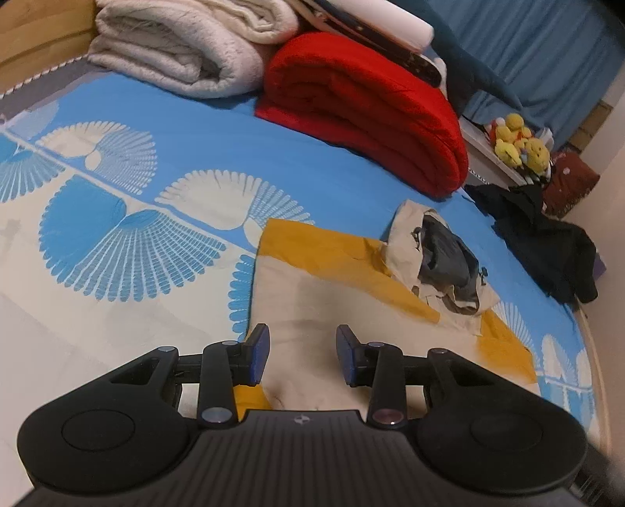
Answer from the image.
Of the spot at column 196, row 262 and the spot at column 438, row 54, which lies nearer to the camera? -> the spot at column 196, row 262
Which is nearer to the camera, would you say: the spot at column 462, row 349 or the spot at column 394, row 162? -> the spot at column 462, row 349
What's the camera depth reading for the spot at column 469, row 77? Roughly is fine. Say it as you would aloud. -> sixty-one centimetres
